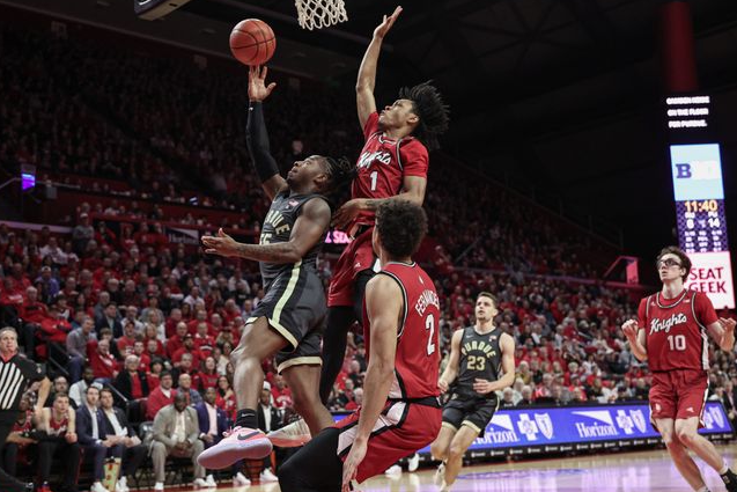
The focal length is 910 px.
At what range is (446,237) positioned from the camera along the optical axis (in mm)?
26737

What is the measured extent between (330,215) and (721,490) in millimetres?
6454

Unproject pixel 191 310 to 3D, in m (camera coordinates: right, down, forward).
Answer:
(-3.08, 1.13, 15.68)

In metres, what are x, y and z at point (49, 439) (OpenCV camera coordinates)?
(-3.95, 2.39, 11.07)

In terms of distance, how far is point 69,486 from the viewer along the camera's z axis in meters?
11.4

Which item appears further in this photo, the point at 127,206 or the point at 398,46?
the point at 398,46

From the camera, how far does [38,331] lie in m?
13.6

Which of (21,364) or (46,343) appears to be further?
(46,343)

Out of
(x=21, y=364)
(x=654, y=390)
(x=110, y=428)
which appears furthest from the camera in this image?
(x=110, y=428)

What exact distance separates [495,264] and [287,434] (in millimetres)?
22045

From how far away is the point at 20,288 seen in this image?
571 inches

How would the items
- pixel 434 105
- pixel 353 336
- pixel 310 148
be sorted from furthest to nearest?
pixel 310 148
pixel 353 336
pixel 434 105

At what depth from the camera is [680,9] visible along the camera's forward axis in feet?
76.5

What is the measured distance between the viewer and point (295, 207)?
17.0 ft

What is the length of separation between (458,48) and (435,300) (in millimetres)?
26848

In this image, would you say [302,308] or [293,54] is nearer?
[302,308]

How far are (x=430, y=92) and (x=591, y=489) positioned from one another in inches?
232

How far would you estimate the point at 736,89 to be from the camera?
28.8 meters

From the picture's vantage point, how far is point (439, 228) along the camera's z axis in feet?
88.7

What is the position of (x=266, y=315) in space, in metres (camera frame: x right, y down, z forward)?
(-0.55, 0.38, 4.91)

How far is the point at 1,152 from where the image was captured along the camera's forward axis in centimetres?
2008

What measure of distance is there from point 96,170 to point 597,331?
13216mm

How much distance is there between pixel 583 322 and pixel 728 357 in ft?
13.2
